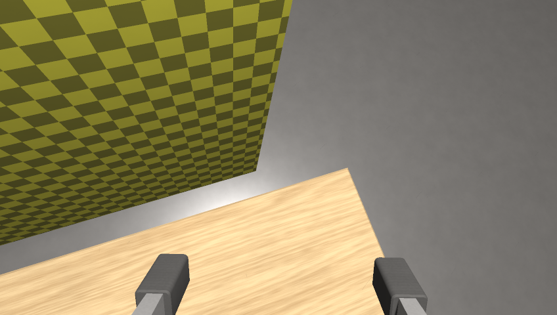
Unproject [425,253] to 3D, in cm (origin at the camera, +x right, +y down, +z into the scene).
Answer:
(48.3, 31.5, 113.7)

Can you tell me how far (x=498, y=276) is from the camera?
114.1cm

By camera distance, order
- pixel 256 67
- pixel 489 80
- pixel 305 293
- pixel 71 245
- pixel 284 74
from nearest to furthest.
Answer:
1. pixel 305 293
2. pixel 256 67
3. pixel 71 245
4. pixel 284 74
5. pixel 489 80

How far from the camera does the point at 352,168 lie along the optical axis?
1.205m

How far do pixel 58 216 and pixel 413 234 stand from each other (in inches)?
41.88

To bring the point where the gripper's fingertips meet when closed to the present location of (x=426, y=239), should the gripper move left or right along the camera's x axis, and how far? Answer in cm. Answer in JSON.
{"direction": "right", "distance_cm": 49.2}

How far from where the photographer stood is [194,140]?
759 mm

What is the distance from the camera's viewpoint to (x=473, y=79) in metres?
1.399

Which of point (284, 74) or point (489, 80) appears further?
point (489, 80)

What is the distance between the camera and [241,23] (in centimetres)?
45.9

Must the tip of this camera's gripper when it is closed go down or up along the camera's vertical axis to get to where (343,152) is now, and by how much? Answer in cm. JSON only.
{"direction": "up", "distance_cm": 5.7}

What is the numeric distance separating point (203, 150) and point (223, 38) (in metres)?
0.401

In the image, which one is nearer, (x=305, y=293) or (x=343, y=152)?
(x=305, y=293)

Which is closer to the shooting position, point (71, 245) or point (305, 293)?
point (305, 293)

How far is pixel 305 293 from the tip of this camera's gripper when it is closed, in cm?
25.1

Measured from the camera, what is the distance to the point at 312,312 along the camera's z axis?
34.6cm

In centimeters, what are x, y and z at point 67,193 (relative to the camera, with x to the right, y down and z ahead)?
(-48.5, 8.2, 79.9)

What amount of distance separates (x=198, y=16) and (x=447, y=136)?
1.142m

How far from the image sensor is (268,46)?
0.528 m

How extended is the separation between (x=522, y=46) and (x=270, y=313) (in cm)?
168.4

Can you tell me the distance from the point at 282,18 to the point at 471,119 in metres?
1.132

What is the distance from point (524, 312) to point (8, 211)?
4.872 ft

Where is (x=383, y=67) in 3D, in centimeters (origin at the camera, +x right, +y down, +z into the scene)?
(41.2, -35.2, 136.3)

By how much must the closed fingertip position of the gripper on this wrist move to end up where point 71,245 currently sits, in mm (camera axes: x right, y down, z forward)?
(-606, 219, 891)

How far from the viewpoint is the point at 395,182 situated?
120.7 cm

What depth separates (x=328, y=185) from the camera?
0.392 metres

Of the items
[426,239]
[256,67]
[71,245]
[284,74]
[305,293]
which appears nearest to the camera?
[305,293]
